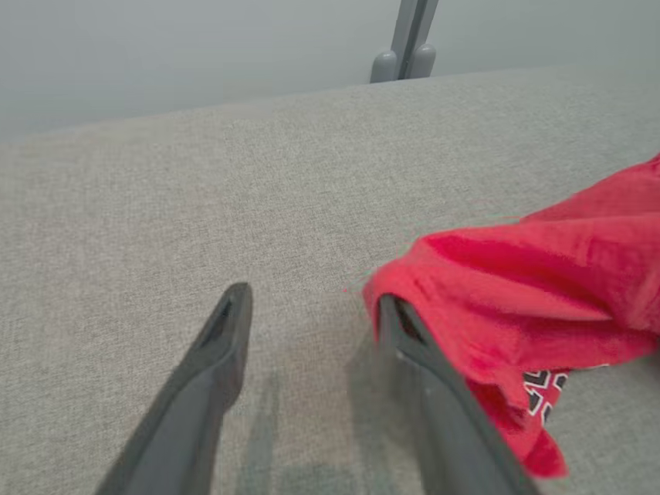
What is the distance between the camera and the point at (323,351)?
185 millimetres
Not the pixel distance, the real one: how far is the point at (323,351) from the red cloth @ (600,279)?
125 millimetres
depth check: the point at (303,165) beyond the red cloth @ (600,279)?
yes
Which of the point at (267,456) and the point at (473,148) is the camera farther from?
the point at (473,148)
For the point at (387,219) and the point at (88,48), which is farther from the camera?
the point at (88,48)
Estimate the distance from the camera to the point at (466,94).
340 millimetres
